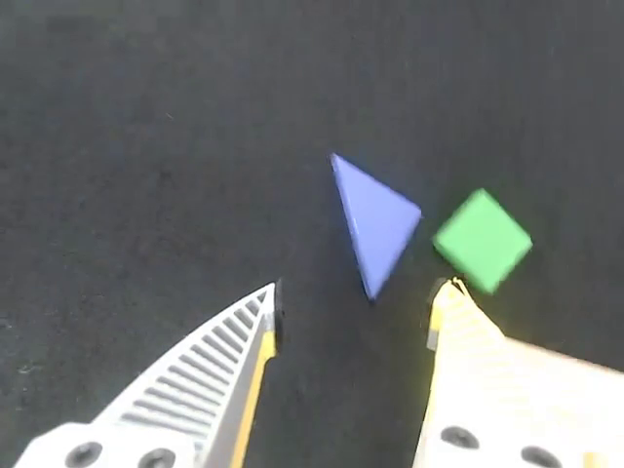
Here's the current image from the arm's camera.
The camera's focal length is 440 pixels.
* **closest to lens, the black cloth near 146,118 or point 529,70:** the black cloth near 146,118
